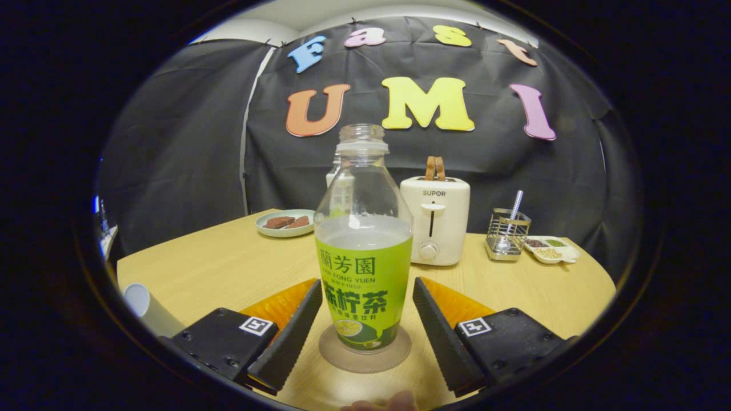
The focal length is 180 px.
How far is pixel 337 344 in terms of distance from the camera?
138 millimetres

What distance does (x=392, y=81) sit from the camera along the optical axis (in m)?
0.538

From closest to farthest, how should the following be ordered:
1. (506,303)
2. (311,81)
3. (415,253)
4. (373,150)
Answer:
(373,150)
(506,303)
(415,253)
(311,81)

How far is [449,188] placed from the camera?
0.921 ft

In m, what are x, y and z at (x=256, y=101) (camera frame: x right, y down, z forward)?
(-0.657, -0.711, 0.718)

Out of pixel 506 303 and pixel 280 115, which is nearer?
pixel 506 303

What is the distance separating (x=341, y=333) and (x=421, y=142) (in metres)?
0.610

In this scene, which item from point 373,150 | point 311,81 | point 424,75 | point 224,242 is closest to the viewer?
point 373,150

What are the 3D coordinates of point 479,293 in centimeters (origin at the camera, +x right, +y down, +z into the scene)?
(17.4, 15.4, 22.6)

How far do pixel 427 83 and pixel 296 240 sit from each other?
759 millimetres

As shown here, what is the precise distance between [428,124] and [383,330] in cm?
64.0

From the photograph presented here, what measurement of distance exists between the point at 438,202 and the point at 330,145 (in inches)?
20.55

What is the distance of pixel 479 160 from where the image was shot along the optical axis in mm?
507

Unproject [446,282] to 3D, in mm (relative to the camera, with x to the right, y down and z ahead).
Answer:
(129, 144, 271)

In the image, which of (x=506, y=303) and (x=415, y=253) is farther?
(x=415, y=253)

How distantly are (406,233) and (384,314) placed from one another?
0.075 meters

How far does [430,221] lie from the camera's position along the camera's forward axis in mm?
303

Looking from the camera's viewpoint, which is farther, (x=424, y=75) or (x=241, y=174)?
(x=241, y=174)

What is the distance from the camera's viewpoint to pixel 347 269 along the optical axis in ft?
0.355

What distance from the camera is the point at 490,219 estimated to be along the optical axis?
0.538 meters

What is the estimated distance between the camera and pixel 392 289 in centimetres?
11.7

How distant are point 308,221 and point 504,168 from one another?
678 millimetres

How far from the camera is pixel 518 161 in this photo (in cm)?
45.1
